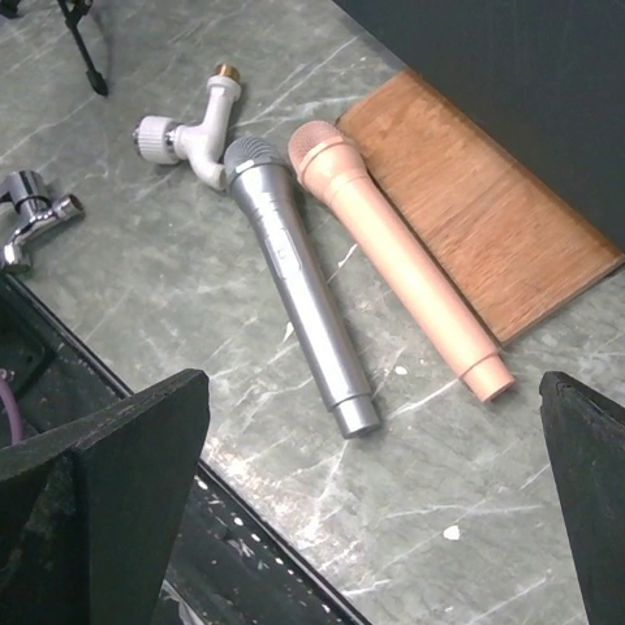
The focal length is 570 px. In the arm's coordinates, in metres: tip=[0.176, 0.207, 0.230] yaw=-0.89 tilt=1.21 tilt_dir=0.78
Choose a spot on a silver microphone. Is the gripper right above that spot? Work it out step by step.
Silver microphone: at (258, 172)
Spot straight below the gripper: (479, 449)
Gap right in the picture: about -0.142 m
Gap up in the picture: about 0.191 m
Picture right, in the arm's axes = (cos(yaw), sin(yaw)) = (cos(-0.89), sin(-0.89)) = (0.629, -0.777)
Picture up, in the arm's axes = (-sin(yaw), cos(yaw)) = (0.777, 0.629)
Move = gap right * picture right + gap up * picture up = -0.142 * (0.629, -0.777) + 0.191 * (0.777, 0.629) = (0.059, 0.230) m
Target = tip + move = (0.176, 0.207) + (0.059, 0.230) = (0.235, 0.437) m
Length of the move = sqrt(0.059^2 + 0.230^2) = 0.237 m
Lined up (within 0.02 m)? 0.237 >= 0.02, so no
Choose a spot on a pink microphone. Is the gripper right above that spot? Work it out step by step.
Pink microphone: at (327, 162)
Spot straight below the gripper: (479, 449)
Gap right in the picture: about -0.088 m
Gap up in the picture: about 0.190 m
Picture right, in the arm's axes = (cos(yaw), sin(yaw)) = (cos(-0.89), sin(-0.89)) = (0.629, -0.777)
Picture up, in the arm's axes = (-sin(yaw), cos(yaw)) = (0.777, 0.629)
Move = gap right * picture right + gap up * picture up = -0.088 * (0.629, -0.777) + 0.190 * (0.777, 0.629) = (0.092, 0.188) m
Target = tip + move = (0.176, 0.207) + (0.092, 0.188) = (0.268, 0.395) m
Length of the move = sqrt(0.092^2 + 0.188^2) = 0.209 m
Lined up (within 0.02 m)? 0.209 >= 0.02, so no
